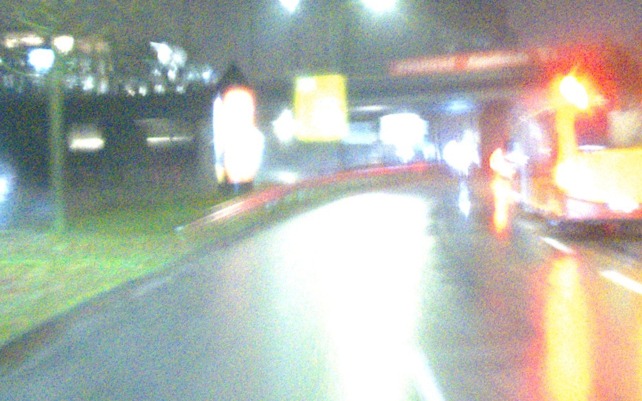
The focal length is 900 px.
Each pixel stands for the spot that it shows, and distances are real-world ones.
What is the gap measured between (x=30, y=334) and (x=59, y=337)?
296 mm

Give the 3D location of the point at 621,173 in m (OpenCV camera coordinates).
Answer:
(6.05, -0.52, 18.12)

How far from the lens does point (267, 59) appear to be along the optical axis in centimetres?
4585

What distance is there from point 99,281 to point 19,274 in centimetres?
168

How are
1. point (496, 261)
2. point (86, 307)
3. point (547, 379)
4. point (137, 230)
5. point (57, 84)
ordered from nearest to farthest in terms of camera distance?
point (547, 379), point (86, 307), point (496, 261), point (57, 84), point (137, 230)

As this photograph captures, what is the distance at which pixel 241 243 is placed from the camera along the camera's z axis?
1643 centimetres

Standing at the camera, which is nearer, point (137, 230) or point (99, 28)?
point (99, 28)

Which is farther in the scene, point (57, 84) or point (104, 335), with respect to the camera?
point (57, 84)

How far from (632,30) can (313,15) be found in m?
20.7

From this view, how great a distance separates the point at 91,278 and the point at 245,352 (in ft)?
12.9

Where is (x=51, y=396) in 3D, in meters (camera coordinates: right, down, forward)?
(-1.79, 1.24, 6.02)

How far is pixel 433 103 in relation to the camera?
58937 mm

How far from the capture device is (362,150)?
45847 mm

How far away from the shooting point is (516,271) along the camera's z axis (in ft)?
41.9

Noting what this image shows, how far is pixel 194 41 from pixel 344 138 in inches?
1128

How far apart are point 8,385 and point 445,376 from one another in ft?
10.2

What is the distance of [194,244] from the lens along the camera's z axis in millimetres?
15240

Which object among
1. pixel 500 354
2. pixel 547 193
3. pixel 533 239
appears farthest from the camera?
pixel 533 239

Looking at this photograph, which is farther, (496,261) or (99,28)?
(99,28)

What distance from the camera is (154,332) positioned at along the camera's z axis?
8.06 meters

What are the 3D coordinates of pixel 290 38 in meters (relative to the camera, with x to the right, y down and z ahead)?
(-1.53, -7.84, 45.63)

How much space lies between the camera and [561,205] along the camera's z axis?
18.7 metres

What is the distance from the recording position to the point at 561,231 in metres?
18.7
